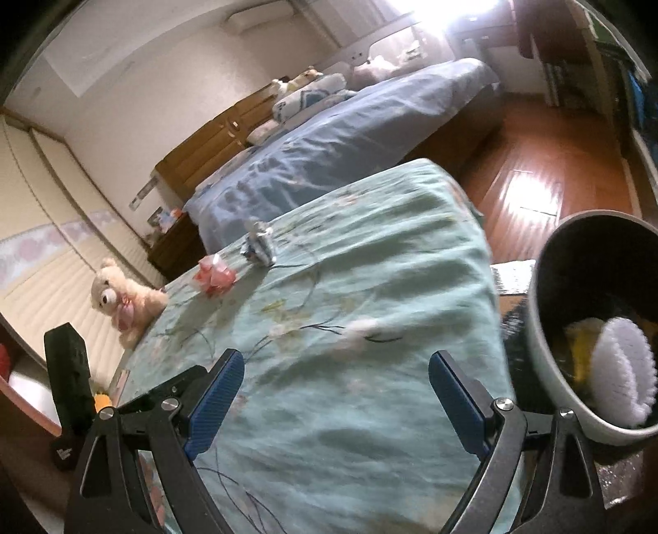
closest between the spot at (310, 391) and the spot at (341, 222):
The spot at (310, 391)
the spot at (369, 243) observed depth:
236 mm
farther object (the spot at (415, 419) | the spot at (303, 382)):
The spot at (303, 382)
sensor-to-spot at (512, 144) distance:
1012 mm
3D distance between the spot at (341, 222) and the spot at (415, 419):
238 mm
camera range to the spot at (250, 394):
193 mm
